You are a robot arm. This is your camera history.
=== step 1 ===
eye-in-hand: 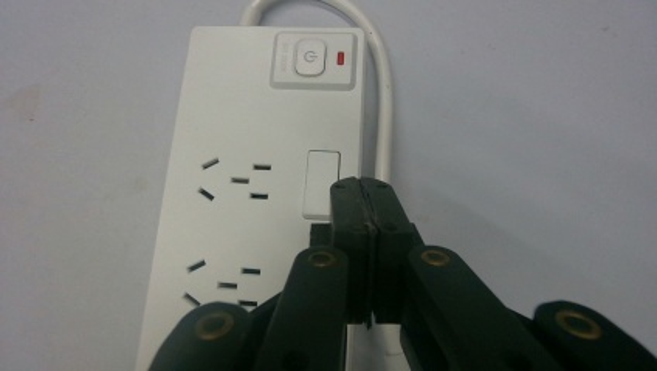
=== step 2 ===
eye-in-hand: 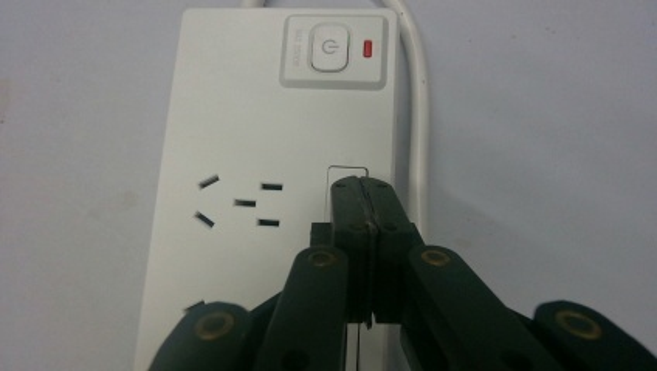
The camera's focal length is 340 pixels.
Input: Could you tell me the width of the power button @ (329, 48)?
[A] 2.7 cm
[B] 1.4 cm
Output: [B] 1.4 cm
